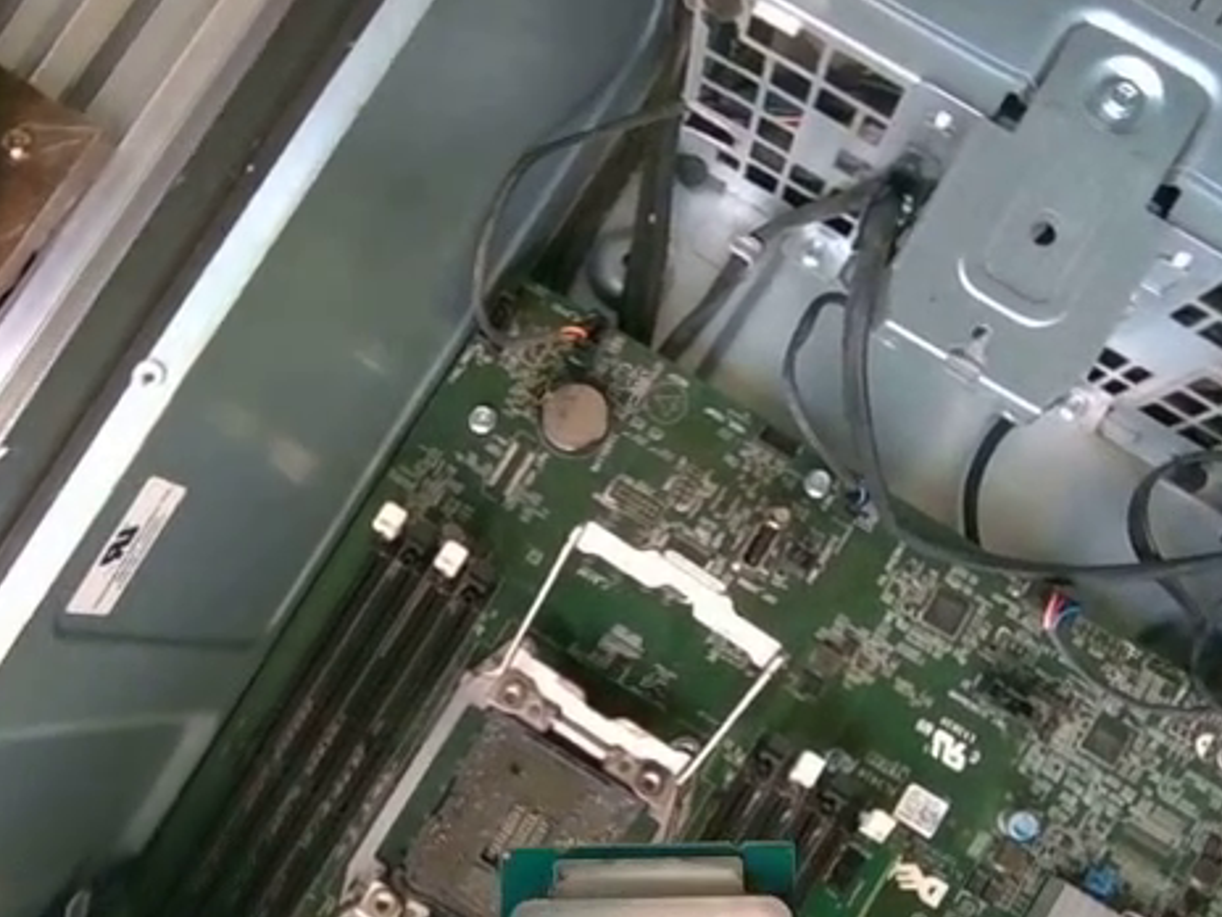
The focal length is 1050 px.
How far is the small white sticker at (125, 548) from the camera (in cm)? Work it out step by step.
Real size ≈ 3.0 cm
Edge pixels: (84, 615), (167, 484)
Size in the image = √((167 - 84)² + (615 - 484)²) = 155 px
Depth = focal length × real size / size in the image = 1050 × 3.0 / 155 = 20.3 cm
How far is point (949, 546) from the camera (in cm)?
29.8
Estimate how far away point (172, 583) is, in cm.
22.8
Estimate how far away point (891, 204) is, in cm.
25.0
